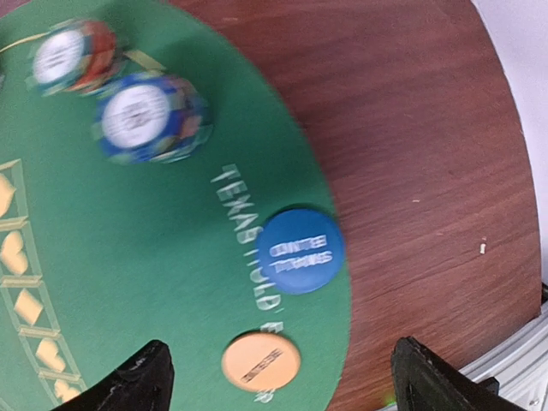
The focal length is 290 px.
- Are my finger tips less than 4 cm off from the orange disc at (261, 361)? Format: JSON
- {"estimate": false}
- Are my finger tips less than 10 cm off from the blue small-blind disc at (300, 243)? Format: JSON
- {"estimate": true}
